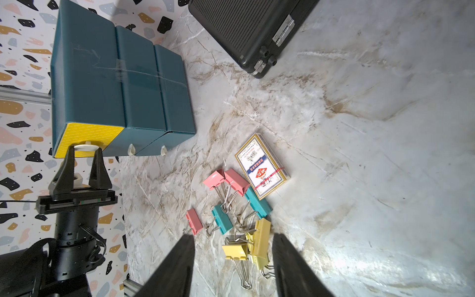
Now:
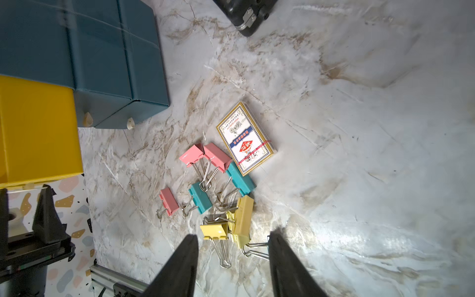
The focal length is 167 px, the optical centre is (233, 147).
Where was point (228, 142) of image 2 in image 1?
[245, 168]
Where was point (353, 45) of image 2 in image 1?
[353, 84]
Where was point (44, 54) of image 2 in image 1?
[106, 108]
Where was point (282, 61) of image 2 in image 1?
[290, 97]
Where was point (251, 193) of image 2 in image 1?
[268, 216]
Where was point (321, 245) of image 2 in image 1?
[337, 271]
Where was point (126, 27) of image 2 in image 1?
[161, 76]
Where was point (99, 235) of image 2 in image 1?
[132, 251]
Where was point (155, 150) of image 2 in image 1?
[182, 174]
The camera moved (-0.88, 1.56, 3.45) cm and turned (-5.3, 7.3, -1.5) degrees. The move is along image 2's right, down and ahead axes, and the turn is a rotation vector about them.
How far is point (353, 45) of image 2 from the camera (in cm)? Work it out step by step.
In image 1: (353, 84)
Lens distortion: small, but non-square pixels can throw off triangulation
Depth by eye ≈ 18.9 cm
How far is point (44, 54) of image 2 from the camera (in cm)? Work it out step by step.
In image 1: (106, 108)
Lens distortion: small, but non-square pixels can throw off triangulation
Depth by eye ≈ 20.0 cm
